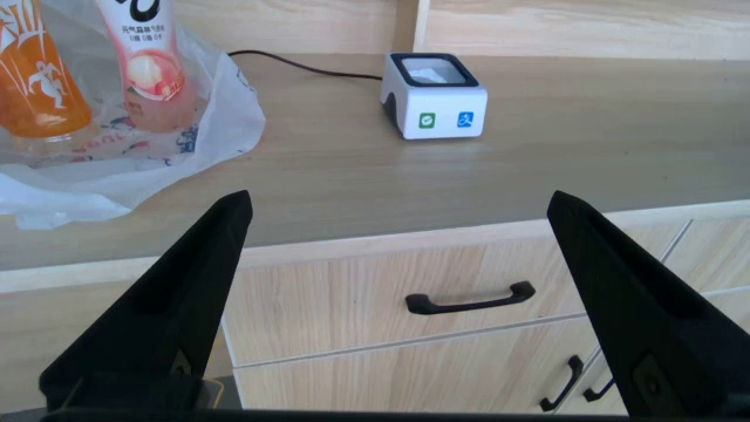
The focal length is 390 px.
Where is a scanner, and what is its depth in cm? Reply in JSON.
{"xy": [433, 95], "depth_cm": 39.7}
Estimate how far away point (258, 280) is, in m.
0.299
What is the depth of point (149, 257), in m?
0.261
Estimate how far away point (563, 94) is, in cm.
59.3
